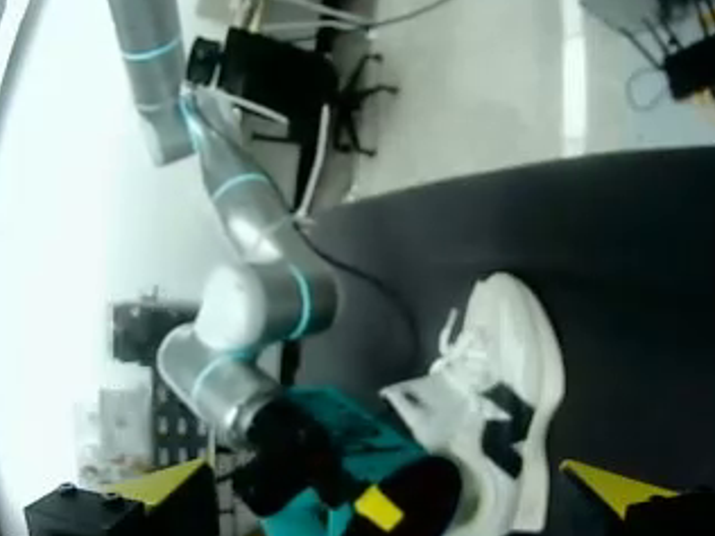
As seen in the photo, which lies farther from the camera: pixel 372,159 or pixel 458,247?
Pixel 372,159
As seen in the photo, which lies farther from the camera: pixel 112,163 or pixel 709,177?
Pixel 112,163
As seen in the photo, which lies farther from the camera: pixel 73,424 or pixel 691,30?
Pixel 73,424
